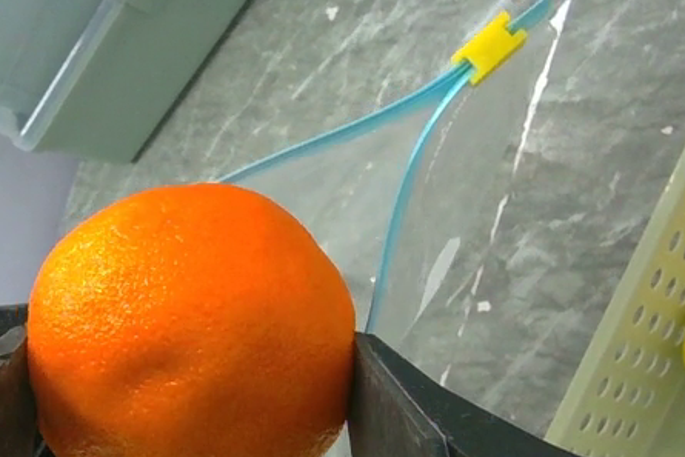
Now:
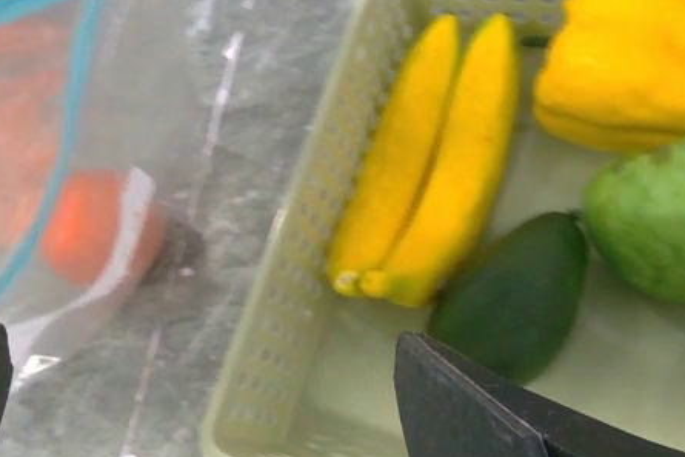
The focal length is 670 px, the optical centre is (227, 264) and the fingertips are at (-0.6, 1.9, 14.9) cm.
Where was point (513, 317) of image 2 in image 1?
out of view
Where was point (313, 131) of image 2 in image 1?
[680, 162]
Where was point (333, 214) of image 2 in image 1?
out of view
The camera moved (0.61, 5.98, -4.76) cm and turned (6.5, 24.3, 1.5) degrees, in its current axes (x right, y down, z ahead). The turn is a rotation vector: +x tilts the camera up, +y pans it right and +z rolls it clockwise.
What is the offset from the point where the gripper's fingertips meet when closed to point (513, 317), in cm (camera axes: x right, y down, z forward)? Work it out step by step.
In image 1: out of view, so can't triangulate
Depth by eye ~ 29.3 cm
Right of the camera = (x - centre x) * depth / focal length = (513 - 227) * 29.3 / 670 = 12.5 cm
Down from the camera = (y - centre y) * depth / focal length = (317 - 264) * 29.3 / 670 = 2.3 cm
From the fingertips = (right, down, depth) - fingertips = (12.5, 2.3, 29.3) - (-0.6, 1.9, 14.9) = (13.1, 0.4, 14.4) cm
Would the fingertips close on that exact spot? no
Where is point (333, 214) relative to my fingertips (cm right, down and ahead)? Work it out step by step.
In image 1: out of view, so can't triangulate
Depth by eye ~ 36.5 cm
Right of the camera = (x - centre x) * depth / focal length = (333 - 227) * 36.5 / 670 = 5.8 cm
Down from the camera = (y - centre y) * depth / focal length = (214 - 264) * 36.5 / 670 = -2.7 cm
From the fingertips = (right, down, depth) - fingertips = (5.8, -2.7, 36.5) - (-0.6, 1.9, 14.9) = (6.4, -4.6, 21.6) cm
Would the fingertips close on that exact spot? no
